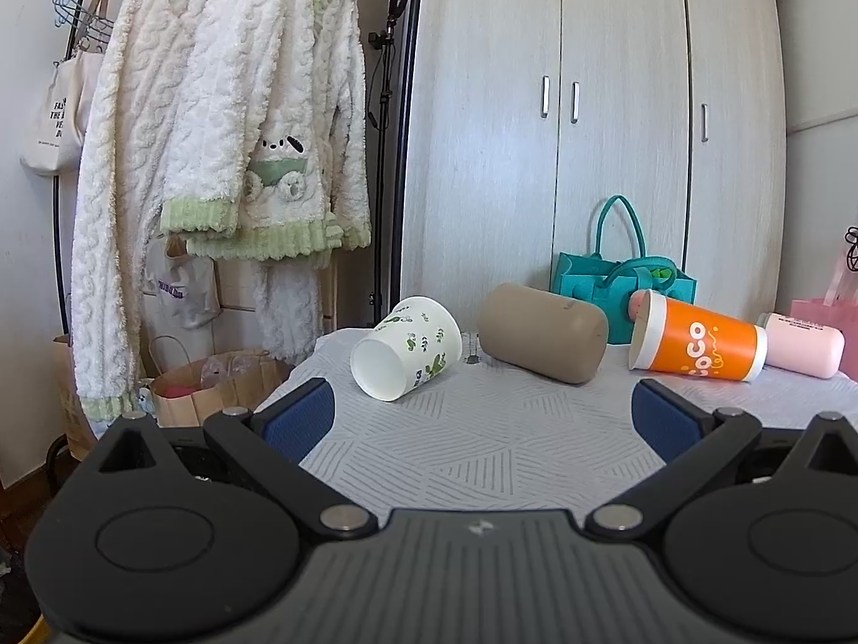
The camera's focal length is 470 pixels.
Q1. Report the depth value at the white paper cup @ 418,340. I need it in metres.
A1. 0.351 metres.

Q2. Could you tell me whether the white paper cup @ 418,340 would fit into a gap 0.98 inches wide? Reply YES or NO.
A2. NO.

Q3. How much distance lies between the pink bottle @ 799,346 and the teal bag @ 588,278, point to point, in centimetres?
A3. 46.9 centimetres.

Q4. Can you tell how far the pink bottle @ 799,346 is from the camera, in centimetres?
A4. 42.7 centimetres.

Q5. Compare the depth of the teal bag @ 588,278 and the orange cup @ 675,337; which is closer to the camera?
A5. The orange cup.

